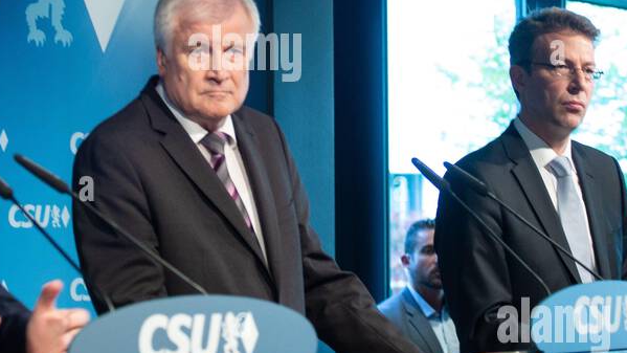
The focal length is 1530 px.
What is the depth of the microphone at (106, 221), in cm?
235.2
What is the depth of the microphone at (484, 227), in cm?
319.3
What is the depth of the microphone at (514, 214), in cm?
327.1
